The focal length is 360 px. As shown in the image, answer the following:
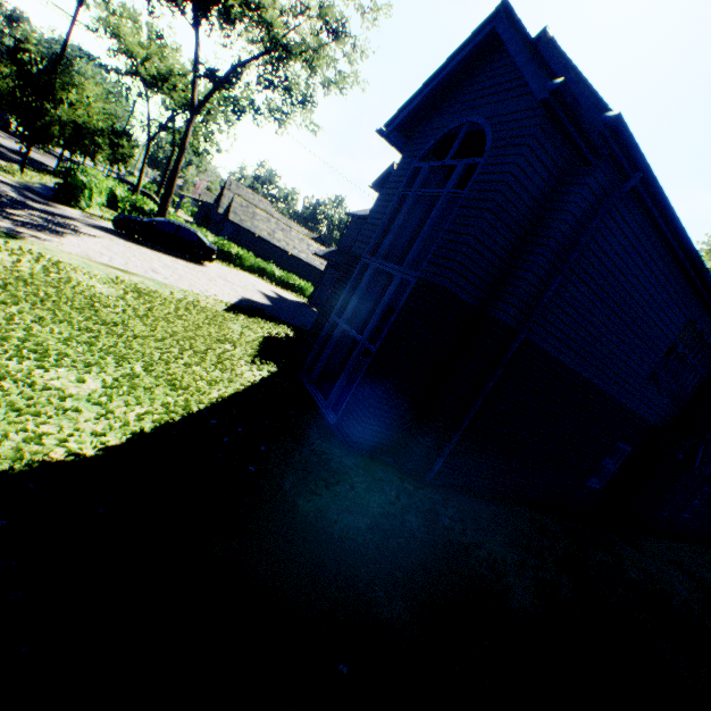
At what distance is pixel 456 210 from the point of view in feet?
22.9

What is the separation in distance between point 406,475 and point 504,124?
22.5 ft

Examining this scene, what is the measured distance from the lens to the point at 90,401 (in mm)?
5299

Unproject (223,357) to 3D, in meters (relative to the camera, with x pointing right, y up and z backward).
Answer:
(-3.33, -0.05, -9.09)

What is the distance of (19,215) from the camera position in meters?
13.3

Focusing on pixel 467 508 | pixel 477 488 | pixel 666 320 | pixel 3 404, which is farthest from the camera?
pixel 666 320

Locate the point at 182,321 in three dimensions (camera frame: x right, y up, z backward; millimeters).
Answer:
(-4958, 951, -10333)

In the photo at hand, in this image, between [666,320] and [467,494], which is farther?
[666,320]

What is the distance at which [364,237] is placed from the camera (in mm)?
9591

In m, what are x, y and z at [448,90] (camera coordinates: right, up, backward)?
(2.14, 6.16, -8.47)

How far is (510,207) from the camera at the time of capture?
21.2 feet

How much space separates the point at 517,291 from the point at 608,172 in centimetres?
251

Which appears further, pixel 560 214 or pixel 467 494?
pixel 467 494

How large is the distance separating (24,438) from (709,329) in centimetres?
1533

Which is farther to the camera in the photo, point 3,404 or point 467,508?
point 467,508

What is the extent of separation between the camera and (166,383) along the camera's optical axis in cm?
682

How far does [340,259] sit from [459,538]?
19.1m

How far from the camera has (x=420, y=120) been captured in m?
9.18

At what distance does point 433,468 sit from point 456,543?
1.86m

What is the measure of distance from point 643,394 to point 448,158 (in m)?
8.43

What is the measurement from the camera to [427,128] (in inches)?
350

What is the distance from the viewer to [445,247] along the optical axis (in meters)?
6.86

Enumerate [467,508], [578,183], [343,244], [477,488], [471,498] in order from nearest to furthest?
[578,183], [467,508], [471,498], [477,488], [343,244]
